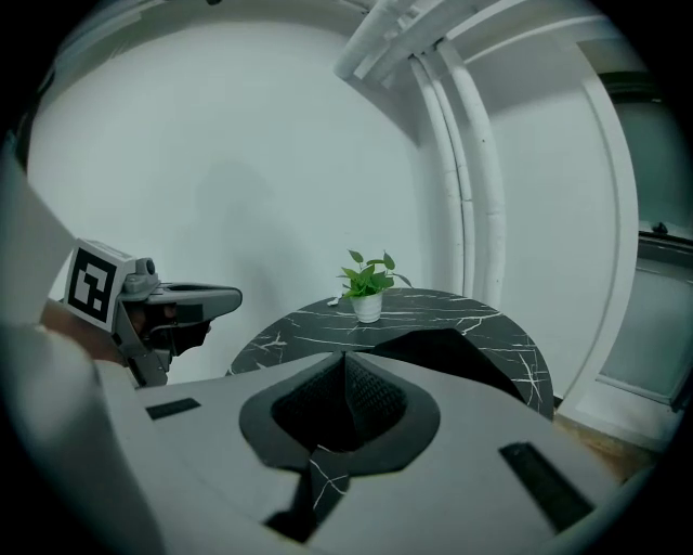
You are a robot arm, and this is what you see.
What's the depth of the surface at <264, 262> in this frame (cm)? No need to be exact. 62 centimeters.
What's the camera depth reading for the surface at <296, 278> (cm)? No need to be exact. 69 centimeters.
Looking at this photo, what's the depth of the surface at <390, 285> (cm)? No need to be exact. 51 centimeters.
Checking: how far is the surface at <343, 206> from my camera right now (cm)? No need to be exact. 74 centimeters.
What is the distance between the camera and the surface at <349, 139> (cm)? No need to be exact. 70 centimeters.
